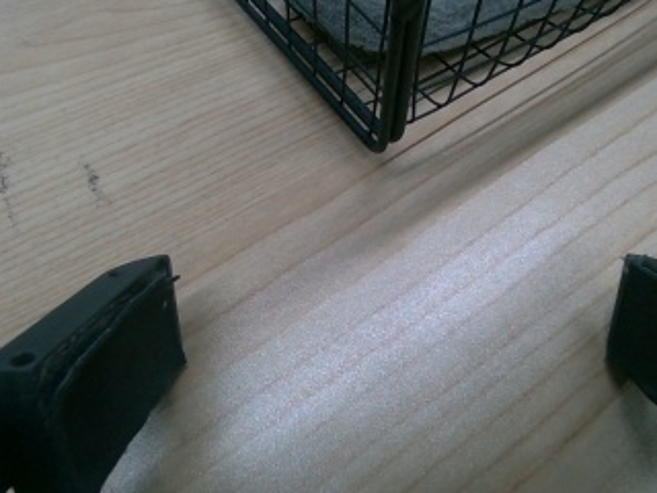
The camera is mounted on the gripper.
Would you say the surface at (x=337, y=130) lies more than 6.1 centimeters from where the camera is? Yes
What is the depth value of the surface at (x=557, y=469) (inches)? 3.3 inches
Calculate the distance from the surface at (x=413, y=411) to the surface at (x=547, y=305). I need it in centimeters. 3.9 centimeters
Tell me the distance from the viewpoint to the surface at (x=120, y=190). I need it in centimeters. 11.8 centimeters
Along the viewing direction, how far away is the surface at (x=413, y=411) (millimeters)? 91 millimeters
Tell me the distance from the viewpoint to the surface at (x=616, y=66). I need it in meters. 0.131 meters
